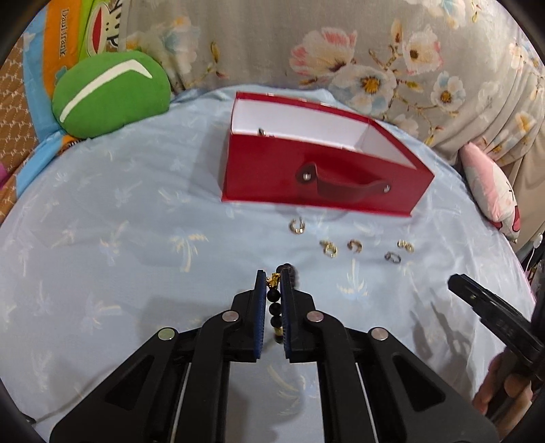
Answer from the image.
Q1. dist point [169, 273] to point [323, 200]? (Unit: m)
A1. They're about 0.210 metres apart.

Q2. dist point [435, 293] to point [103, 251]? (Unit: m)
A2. They're about 0.408 metres apart.

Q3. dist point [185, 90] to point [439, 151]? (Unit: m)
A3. They're about 0.940 metres apart.

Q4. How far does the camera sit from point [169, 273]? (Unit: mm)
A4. 175 millimetres or so.

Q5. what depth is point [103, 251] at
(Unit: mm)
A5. 170 millimetres, roughly.

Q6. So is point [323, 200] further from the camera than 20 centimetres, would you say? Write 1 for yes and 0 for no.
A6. 1

